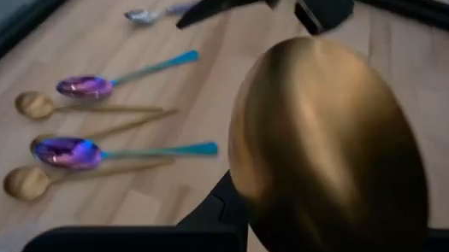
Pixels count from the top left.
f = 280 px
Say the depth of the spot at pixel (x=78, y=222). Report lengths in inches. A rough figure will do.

12

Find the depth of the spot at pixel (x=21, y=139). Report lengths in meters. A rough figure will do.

0.34

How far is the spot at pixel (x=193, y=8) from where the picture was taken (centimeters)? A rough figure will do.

20

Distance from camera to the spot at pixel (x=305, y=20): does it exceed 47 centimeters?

No.

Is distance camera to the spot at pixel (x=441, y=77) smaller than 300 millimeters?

No.

